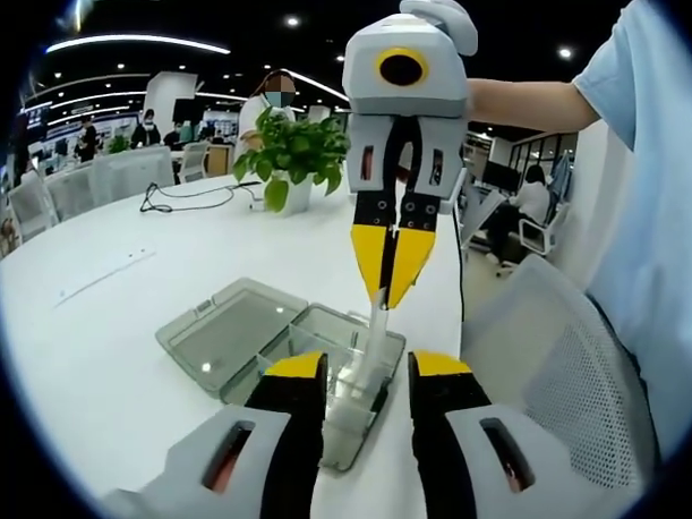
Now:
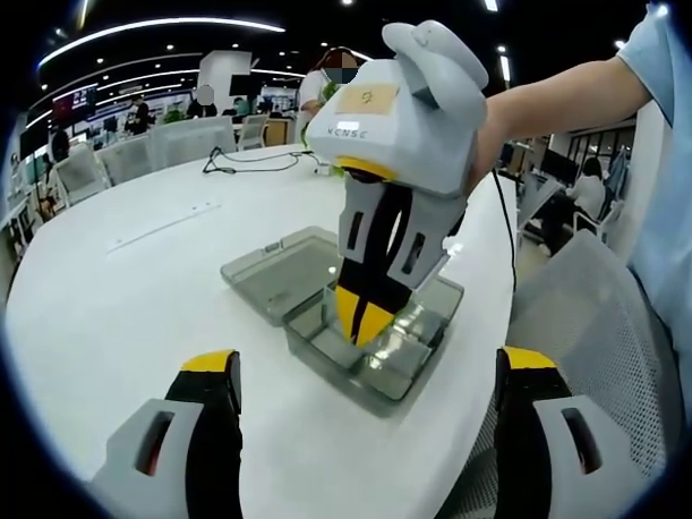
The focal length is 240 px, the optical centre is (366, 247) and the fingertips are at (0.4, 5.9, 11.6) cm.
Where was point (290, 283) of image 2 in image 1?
[225, 348]
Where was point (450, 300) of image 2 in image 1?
[392, 352]
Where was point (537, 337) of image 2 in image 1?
[490, 369]
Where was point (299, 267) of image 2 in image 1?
[233, 328]
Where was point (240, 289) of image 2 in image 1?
[176, 356]
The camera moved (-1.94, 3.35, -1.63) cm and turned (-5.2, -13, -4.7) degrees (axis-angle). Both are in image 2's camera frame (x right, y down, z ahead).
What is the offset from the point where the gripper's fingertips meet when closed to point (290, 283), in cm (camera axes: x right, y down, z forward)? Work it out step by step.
Match in image 1: (225, 348)
Lens distortion: too large to triangulate
Depth ~ 24.7 cm
Right of the camera ~ -8.1 cm
Down from the camera ~ 3.9 cm
Offset = (right, down, depth) - fingertips = (-8.1, 3.9, 24.7) - (0.4, 5.9, 11.6) = (-8.5, -2.0, 13.1) cm
Is that point where the fingertips would close? no
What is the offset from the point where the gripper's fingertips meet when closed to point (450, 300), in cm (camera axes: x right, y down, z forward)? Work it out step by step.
Match in image 1: (392, 352)
Lens distortion: too large to triangulate
Depth ~ 25.4 cm
Right of the camera ~ 9.5 cm
Down from the camera ~ 6.0 cm
Offset = (right, down, depth) - fingertips = (9.5, 6.0, 25.4) - (0.4, 5.9, 11.6) = (9.1, 0.1, 13.8) cm
Is that point where the fingertips would close? no
